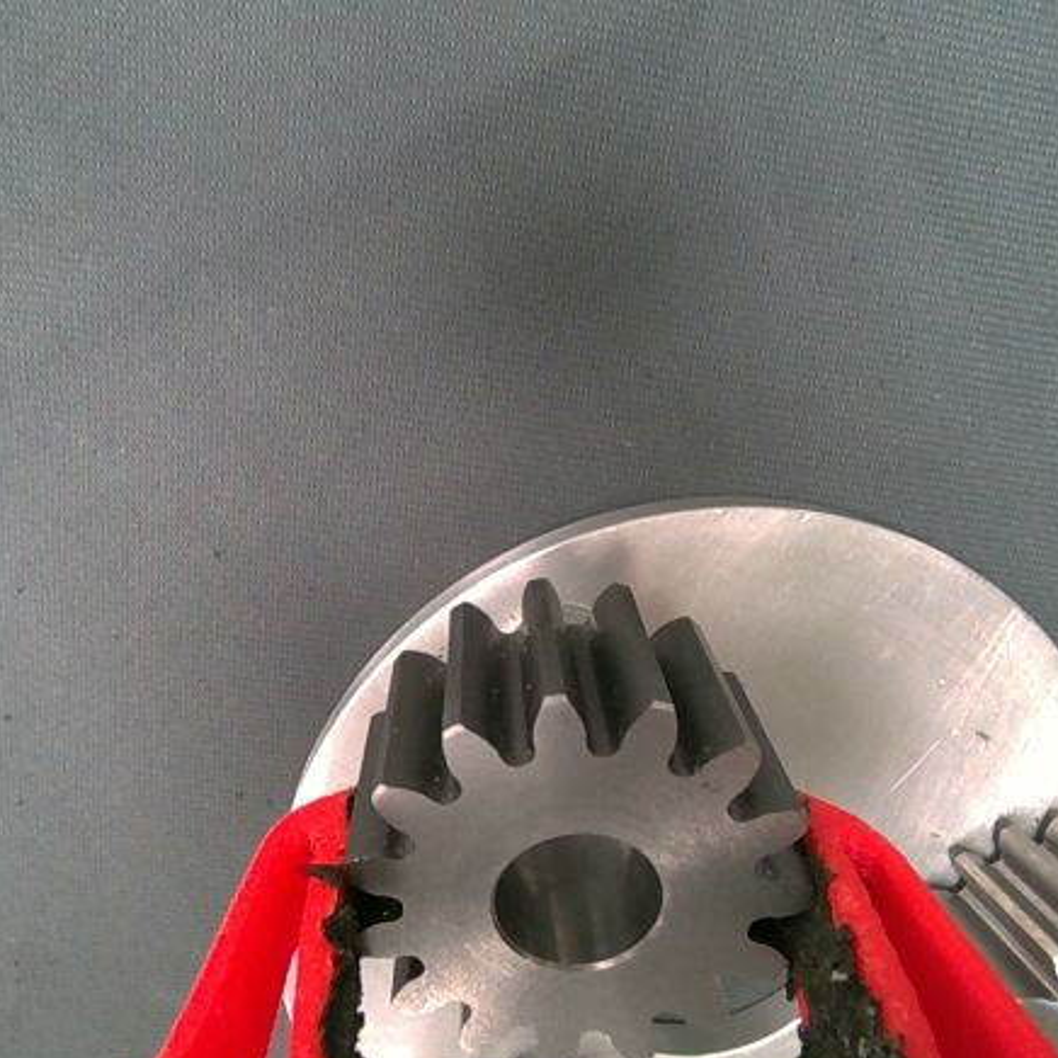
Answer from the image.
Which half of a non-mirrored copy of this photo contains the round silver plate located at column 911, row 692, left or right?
right
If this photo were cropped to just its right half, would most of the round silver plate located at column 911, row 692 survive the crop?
yes
